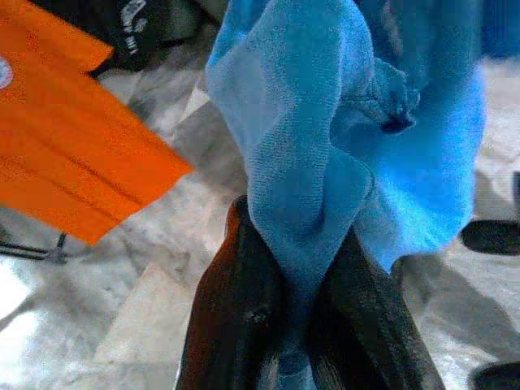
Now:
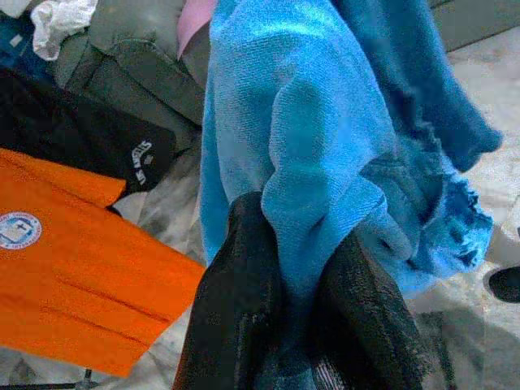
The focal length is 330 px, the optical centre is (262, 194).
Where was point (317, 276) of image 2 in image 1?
on the gripper
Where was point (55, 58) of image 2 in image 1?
out of view
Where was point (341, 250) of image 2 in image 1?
on the gripper
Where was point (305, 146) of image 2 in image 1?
moved
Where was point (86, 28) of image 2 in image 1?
out of view
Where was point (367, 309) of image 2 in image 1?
on the gripper
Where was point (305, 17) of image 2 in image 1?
out of view
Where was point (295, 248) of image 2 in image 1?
moved
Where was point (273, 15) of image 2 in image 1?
out of view
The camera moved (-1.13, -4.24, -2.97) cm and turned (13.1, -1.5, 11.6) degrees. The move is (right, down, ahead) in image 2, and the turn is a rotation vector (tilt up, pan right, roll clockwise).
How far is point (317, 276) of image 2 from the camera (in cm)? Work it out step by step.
Match in image 1: it moves with the camera, so can't triangulate
Estimated depth ≈ 6.6 cm
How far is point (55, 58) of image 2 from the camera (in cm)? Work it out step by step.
Match in image 1: out of view, so can't triangulate
Estimated depth ≈ 93.9 cm
